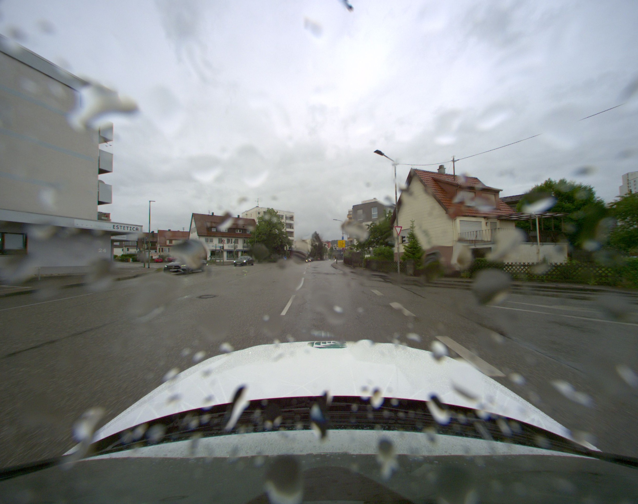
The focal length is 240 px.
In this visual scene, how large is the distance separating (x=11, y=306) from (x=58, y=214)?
48.2 feet

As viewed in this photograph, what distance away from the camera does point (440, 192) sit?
63.7 feet

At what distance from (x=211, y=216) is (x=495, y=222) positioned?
64.6 meters

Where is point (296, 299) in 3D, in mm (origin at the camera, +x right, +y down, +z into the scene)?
(-888, 1627, 8017)

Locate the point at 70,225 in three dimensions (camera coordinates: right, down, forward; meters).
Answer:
(-17.96, -1.75, 16.94)

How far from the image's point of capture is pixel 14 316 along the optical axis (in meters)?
6.15

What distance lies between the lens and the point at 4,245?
1510cm

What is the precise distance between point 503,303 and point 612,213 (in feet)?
57.5

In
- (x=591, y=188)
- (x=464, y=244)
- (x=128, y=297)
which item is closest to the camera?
(x=128, y=297)

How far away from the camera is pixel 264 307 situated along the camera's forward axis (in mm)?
6890

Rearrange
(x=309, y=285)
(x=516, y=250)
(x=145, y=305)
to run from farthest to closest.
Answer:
(x=516, y=250)
(x=309, y=285)
(x=145, y=305)

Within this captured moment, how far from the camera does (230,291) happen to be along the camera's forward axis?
32.7 feet

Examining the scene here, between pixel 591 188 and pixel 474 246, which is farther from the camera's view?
pixel 591 188

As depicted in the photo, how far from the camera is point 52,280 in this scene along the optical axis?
46.8ft

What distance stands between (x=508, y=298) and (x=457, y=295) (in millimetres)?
1434

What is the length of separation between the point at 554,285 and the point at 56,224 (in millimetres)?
28846

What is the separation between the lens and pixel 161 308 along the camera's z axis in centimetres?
692

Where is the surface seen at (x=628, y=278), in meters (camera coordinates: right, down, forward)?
(12.33, 1.12, 9.66)

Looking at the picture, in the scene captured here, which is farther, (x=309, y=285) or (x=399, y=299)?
(x=309, y=285)

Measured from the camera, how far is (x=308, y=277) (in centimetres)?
1546

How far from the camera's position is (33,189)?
16.3m

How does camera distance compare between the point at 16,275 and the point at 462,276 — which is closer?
the point at 462,276

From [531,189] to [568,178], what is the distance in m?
2.96
